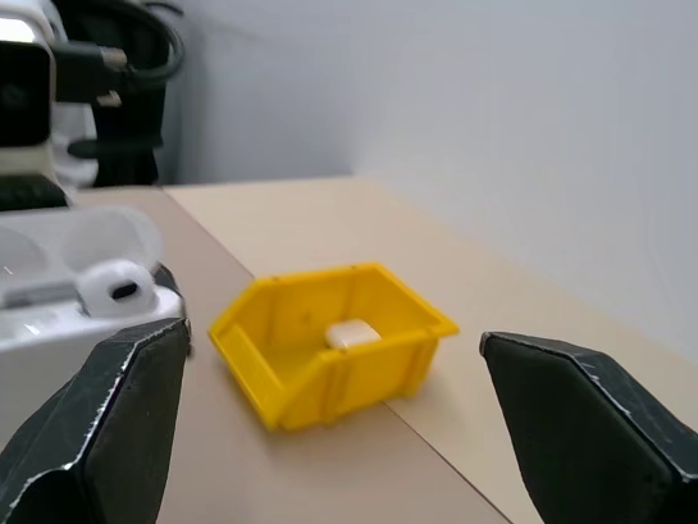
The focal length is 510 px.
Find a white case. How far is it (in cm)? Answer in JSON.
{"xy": [350, 333], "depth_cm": 45.0}
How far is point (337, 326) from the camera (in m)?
0.459
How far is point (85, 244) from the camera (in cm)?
13.3
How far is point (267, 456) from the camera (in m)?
0.353
